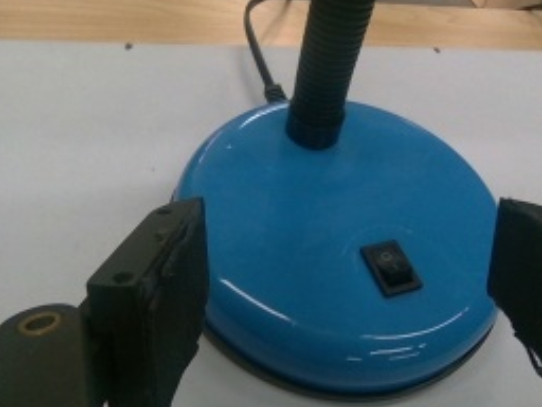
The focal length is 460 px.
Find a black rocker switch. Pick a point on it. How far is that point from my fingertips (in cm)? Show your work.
Where the fingertips would meet: pixel (343, 230), depth: about 11.2 cm
Black rocker switch: pixel (390, 268), depth: about 16.3 cm
Ahead = object depth - fingertip depth = 16.3 - 11.2 = 5.1 cm
Right of the fingertips: about 2.1 cm
Down from the fingertips: about 1.4 cm
Distance = sqrt(ahead^2 + right^2 + down^2) = sqrt(5.1^2 + 2.1^2 + 1.4^2) = 5.7 cm
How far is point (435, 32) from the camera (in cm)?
37.0
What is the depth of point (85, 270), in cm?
17.5
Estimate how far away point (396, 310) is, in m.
0.157
